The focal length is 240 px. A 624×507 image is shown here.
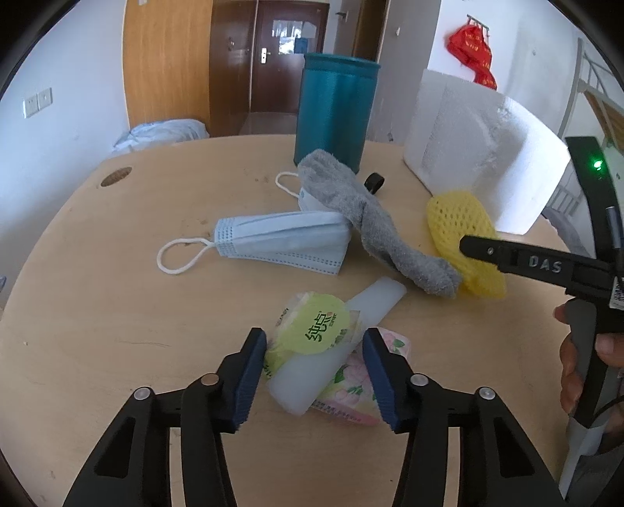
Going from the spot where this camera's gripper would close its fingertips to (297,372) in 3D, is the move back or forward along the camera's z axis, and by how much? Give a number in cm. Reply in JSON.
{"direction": "back", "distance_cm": 2.8}

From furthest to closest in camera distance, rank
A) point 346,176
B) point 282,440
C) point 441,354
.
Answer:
point 346,176 → point 441,354 → point 282,440

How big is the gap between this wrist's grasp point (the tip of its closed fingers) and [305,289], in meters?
0.035

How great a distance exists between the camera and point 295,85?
9.214 ft

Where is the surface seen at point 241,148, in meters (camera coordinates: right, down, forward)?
(-0.103, -0.175, 0.301)

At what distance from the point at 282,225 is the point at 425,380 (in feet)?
0.355

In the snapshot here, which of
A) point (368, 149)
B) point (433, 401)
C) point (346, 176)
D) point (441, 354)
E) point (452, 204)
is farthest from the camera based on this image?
point (368, 149)

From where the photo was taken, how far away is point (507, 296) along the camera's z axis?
0.173 meters

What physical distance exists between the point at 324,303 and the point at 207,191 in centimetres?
18.0

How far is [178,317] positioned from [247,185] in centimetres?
15.8

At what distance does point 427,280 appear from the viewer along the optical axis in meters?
0.140

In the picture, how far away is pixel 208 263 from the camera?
16.2 centimetres

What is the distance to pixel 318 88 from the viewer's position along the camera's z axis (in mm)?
189

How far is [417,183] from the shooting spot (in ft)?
0.946

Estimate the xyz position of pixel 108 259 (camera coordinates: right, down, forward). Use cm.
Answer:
(-17.7, -1.0, 15.1)

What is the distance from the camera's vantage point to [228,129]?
169.4 centimetres

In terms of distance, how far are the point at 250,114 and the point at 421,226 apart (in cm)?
373.5

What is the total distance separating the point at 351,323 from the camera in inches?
4.72

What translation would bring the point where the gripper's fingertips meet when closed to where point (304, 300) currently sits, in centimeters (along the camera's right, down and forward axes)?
(-0.5, -1.8, 0.4)

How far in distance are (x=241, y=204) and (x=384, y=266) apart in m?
0.139

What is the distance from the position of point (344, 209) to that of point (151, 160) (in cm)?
33.0

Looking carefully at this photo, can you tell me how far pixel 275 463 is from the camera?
0.087 m

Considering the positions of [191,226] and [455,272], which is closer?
[455,272]

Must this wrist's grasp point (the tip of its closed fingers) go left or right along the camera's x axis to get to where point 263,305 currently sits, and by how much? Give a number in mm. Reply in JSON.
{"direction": "left", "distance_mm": 31}

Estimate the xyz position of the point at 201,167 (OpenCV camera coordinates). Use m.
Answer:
(-0.141, -0.132, 0.260)

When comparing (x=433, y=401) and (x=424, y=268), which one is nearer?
(x=433, y=401)
